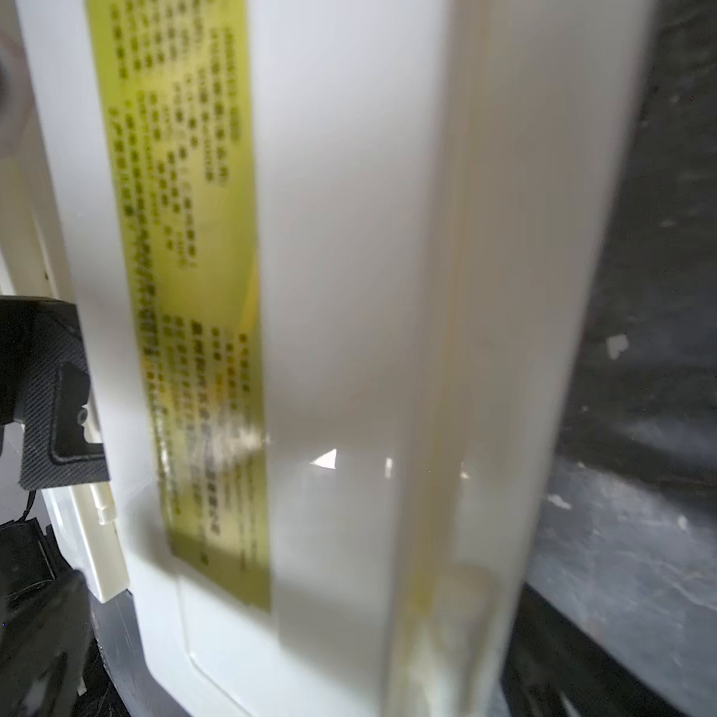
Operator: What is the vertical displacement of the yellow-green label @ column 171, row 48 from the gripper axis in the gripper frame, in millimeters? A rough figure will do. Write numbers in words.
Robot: Ninety-nine millimetres up
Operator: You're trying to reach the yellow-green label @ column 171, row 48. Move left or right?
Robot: Left
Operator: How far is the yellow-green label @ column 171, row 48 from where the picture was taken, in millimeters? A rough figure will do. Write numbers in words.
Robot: Fifty-seven millimetres
